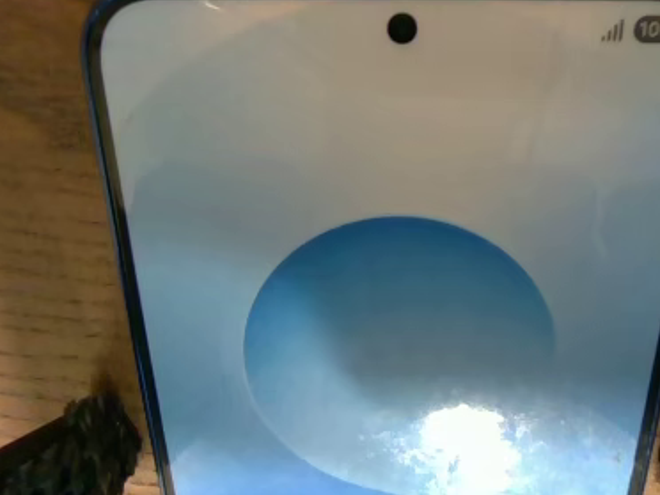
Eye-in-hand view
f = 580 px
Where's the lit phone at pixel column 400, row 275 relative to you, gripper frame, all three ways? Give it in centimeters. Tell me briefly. Head 0.2 cm right, 3.4 cm up and 0.4 cm back.
